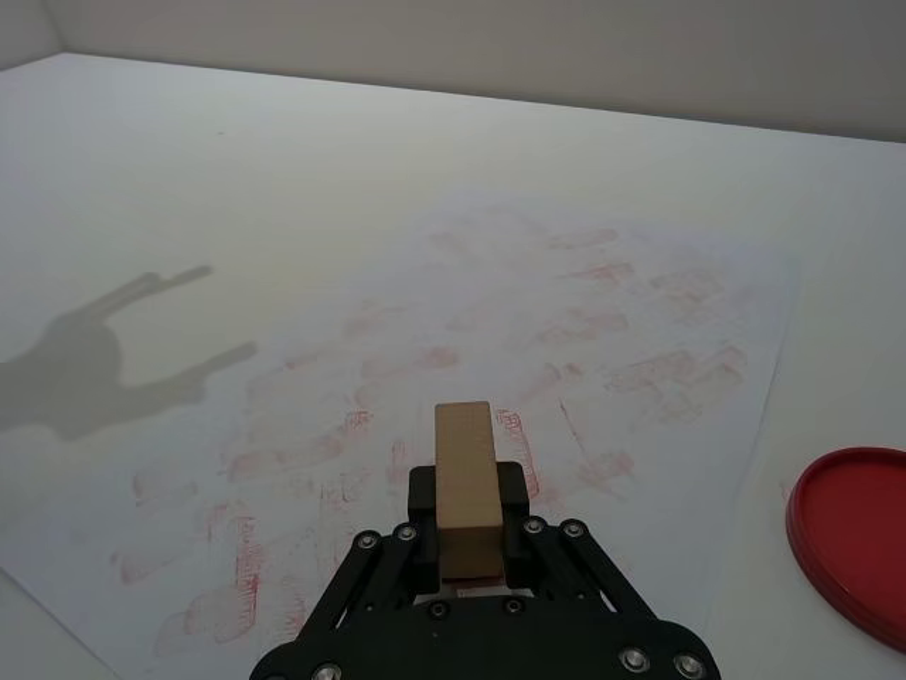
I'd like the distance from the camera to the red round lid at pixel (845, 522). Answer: Approx. 17.1 cm.
